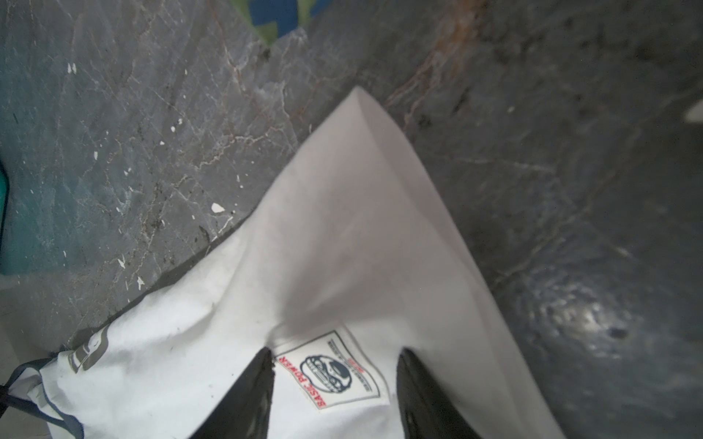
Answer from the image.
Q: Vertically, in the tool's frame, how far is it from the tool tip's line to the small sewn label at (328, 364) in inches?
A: Down: 0.5 in
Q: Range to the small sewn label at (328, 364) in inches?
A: 4.1 in
